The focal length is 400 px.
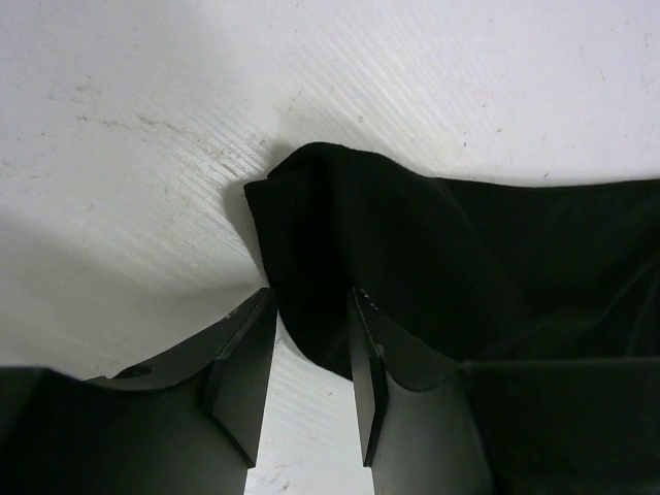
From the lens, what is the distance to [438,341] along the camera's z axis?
8.16 inches

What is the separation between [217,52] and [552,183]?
0.711ft

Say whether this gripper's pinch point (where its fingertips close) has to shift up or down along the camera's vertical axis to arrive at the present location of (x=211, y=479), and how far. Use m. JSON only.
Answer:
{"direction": "down", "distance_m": 0.028}

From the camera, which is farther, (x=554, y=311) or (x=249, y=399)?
(x=554, y=311)

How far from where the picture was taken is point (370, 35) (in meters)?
0.165

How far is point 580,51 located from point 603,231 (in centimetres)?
12.3

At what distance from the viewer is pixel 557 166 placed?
0.252 m

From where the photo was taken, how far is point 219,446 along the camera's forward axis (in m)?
0.078

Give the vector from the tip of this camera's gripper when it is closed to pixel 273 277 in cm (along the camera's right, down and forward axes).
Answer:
(-1.4, -0.7, 0.7)

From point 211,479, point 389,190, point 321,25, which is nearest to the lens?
point 211,479

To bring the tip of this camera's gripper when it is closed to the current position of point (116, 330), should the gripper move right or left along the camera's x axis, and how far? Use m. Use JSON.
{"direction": "left", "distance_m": 0.063}

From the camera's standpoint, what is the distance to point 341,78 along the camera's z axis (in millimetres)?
161

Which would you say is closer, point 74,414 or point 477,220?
point 74,414

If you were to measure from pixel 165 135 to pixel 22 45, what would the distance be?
0.136ft

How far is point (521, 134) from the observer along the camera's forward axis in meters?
0.227

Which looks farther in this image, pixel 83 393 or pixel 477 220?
pixel 477 220

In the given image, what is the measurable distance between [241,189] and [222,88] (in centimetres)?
3.5

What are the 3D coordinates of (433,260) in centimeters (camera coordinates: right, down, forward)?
(5.3, 0.3, 19.3)

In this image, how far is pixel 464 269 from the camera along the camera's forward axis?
0.201 meters

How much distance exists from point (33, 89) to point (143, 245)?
53mm

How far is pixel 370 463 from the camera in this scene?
0.090 metres

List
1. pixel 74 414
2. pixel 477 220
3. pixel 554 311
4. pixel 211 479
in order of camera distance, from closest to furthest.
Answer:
pixel 74 414, pixel 211 479, pixel 477 220, pixel 554 311

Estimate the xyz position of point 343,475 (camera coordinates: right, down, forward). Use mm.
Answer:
(11, 109, 196)

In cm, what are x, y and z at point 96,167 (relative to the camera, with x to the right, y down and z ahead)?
(-6.8, -2.6, 12.1)

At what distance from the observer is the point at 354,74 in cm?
16.3

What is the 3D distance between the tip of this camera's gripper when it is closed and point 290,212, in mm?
33
